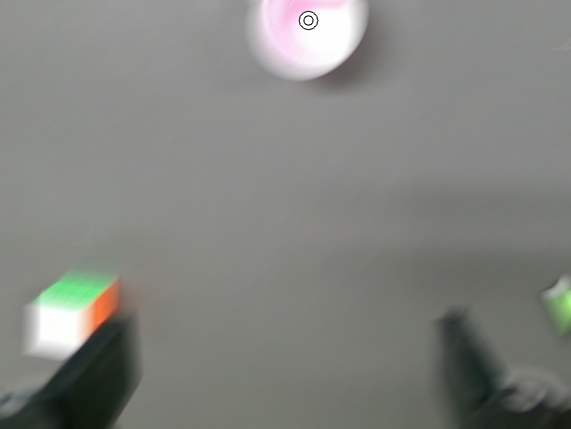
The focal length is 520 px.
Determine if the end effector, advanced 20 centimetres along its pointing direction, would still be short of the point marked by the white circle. yes
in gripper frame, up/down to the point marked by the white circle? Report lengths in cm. 16.1 centimetres up
